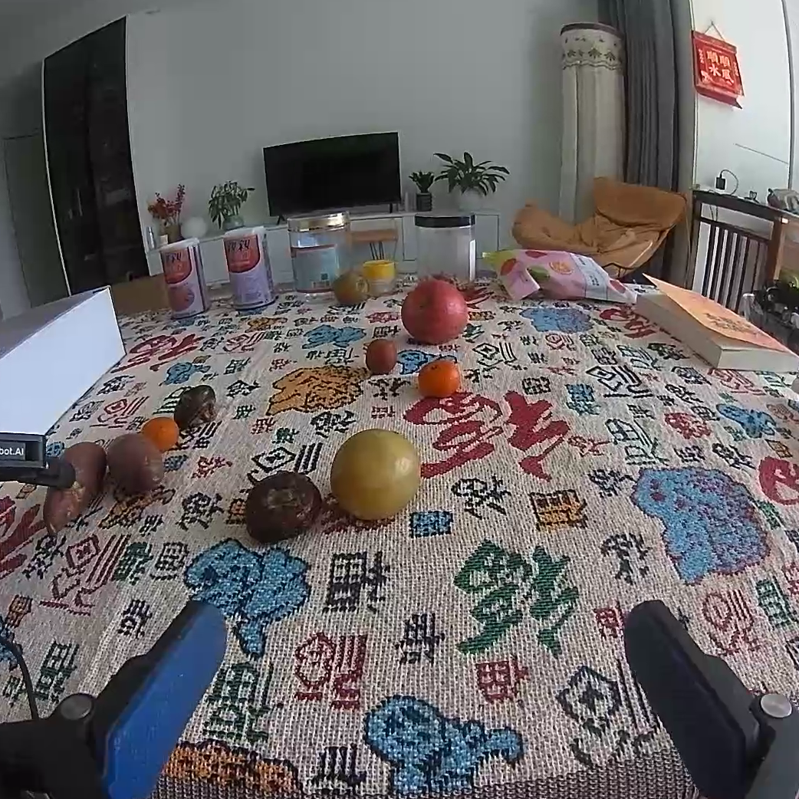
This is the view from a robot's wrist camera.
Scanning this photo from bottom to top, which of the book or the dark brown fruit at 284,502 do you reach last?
the book
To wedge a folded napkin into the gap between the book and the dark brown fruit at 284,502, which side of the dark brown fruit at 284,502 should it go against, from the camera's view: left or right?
right
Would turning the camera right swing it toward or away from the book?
toward
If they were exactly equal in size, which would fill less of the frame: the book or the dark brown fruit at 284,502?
the book
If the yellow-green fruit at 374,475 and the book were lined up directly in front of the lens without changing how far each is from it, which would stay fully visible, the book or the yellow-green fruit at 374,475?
the yellow-green fruit
